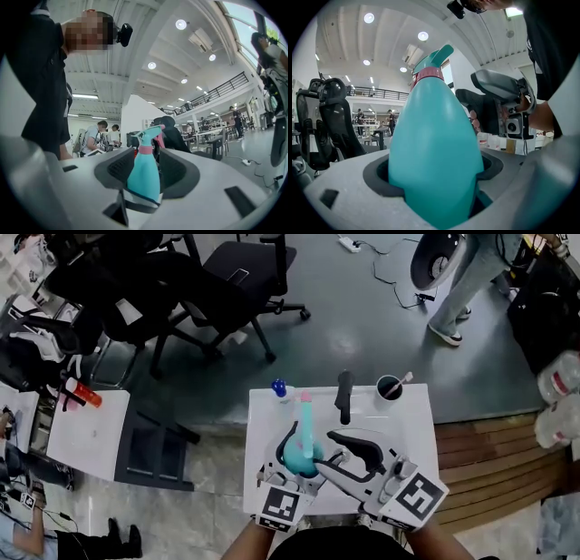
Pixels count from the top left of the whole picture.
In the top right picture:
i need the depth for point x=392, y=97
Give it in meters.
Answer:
5.113 meters.
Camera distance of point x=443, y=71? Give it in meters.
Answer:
4.010 meters.
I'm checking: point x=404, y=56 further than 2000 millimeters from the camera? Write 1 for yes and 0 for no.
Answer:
1
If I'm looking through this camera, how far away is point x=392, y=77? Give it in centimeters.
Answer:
476.4 centimeters.
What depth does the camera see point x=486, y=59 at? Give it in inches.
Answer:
62.4 inches.
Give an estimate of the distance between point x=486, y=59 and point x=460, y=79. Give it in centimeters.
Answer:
133.3 centimeters.
